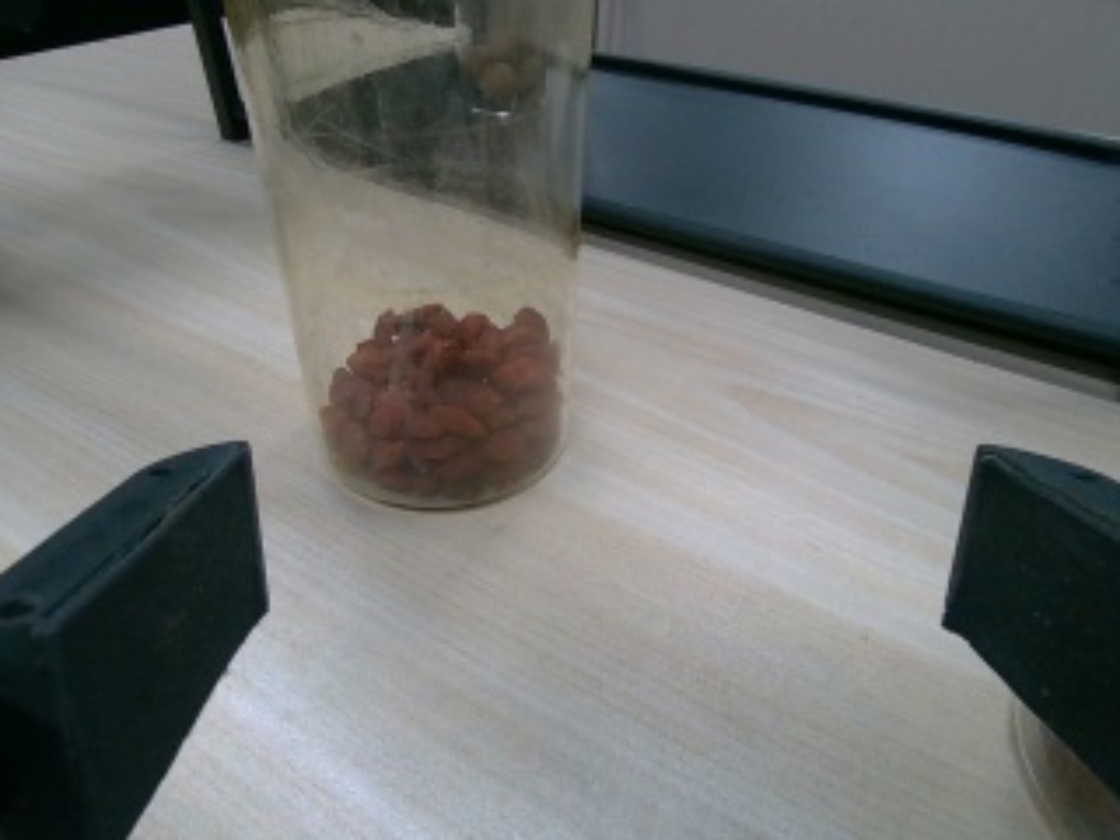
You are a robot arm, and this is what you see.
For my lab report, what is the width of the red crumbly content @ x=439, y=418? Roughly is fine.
About 52 millimetres.
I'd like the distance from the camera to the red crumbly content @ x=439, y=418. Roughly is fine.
About 164 millimetres.
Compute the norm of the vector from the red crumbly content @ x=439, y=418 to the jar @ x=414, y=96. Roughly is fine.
About 65 millimetres.
